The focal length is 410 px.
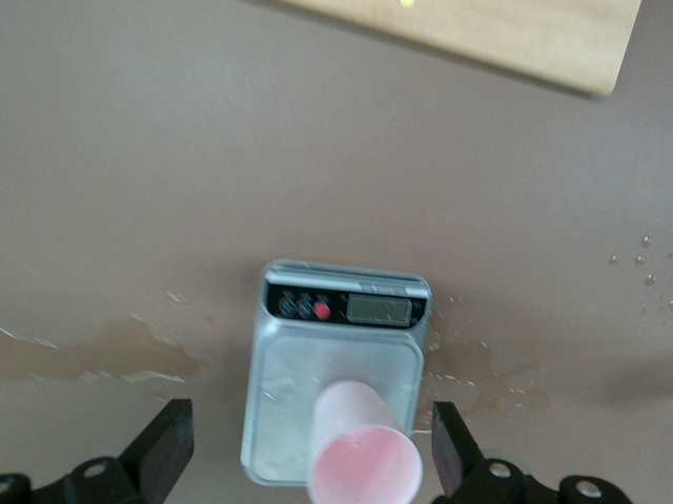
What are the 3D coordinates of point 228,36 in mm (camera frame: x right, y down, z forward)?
(-86, -171, 314)

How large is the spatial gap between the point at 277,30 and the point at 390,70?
0.096 meters

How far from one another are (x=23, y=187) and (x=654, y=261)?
575mm

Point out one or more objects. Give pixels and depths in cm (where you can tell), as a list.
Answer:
- steel scale (305, 390): 34.7 cm
- pink cup (363, 453)

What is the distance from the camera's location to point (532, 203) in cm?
37.6

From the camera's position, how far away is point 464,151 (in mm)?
357

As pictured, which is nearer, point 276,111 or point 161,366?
point 276,111

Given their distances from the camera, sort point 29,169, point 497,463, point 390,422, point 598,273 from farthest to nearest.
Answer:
1. point 598,273
2. point 29,169
3. point 390,422
4. point 497,463

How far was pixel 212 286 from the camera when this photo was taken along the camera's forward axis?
0.352m

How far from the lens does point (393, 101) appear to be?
340 millimetres

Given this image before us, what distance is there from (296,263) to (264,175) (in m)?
0.078

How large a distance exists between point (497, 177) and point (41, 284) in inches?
15.78

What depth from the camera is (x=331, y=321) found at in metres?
0.351

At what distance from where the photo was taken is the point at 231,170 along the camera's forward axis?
1.097 ft

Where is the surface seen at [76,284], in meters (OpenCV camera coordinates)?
(-0.219, 0.023, 0.336)

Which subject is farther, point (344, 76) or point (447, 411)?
point (344, 76)

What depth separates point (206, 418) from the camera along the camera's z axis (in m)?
0.376

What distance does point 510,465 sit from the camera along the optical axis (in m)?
0.104
